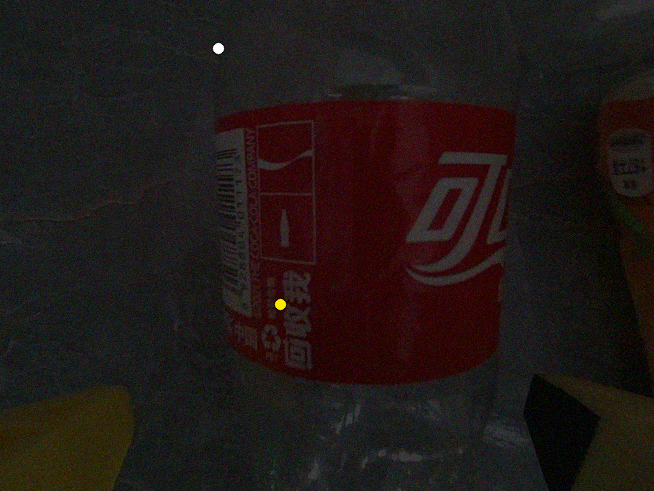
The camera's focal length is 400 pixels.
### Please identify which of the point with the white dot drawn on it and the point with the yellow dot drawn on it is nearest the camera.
point with the yellow dot drawn on it

